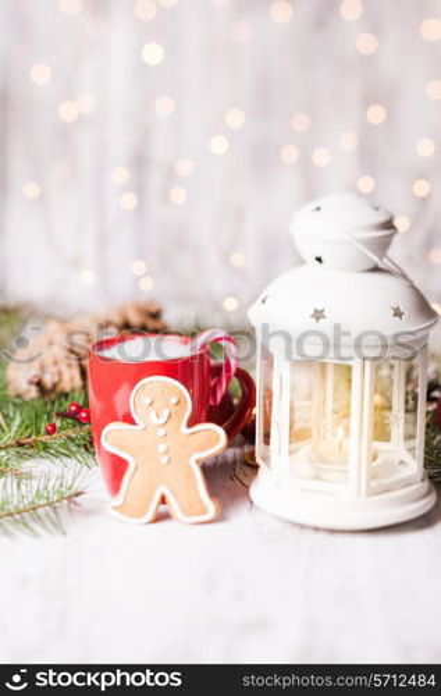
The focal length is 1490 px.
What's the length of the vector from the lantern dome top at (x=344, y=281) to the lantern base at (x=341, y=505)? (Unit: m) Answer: Somewhere around 0.150 metres.
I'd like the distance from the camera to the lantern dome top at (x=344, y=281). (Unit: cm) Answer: 98.4 centimetres, roughly.
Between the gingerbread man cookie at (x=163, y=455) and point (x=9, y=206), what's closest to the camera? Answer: Pretty sure it's the gingerbread man cookie at (x=163, y=455).
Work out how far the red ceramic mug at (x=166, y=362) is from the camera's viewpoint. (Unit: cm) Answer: The red ceramic mug at (x=166, y=362) sits about 102.8 centimetres away.
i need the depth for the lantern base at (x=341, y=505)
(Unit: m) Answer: Maybe 0.997 metres.
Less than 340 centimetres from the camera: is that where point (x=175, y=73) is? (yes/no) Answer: yes
